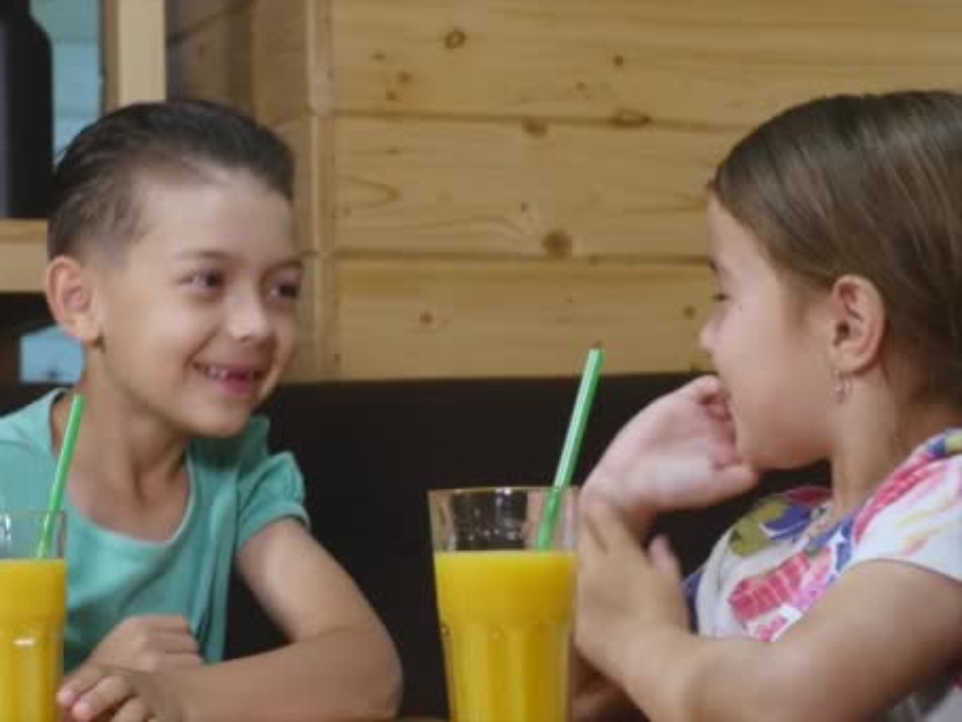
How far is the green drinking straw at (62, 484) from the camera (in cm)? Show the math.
Edge pixels: (79, 392), (43, 557)
Real span ≈ 11.5 cm
Span in pixels = √((79 - 43)² + (557 - 392)²) = 169 px
Focal length ≈ 2140 px
Depth = focal length × real span / span in pixels = 2140 × 11.5 / 169 = 145.6 cm
